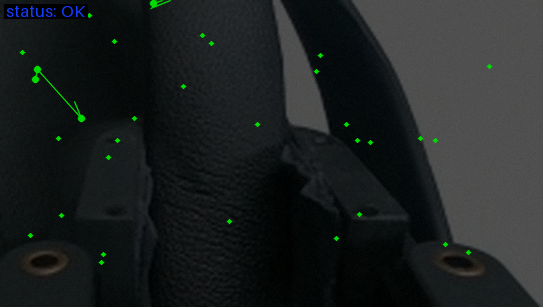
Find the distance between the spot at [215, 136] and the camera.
10.0 cm
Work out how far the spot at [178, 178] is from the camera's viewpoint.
9.7 cm
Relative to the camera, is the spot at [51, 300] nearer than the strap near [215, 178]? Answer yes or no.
yes
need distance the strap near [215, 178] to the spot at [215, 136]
0.8 cm
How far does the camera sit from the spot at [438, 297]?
7.0 cm
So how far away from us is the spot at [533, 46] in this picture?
32.5 cm
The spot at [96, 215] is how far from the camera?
7.3 cm
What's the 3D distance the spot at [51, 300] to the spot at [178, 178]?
3.8 cm
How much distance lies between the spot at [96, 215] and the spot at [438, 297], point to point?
4.3 cm
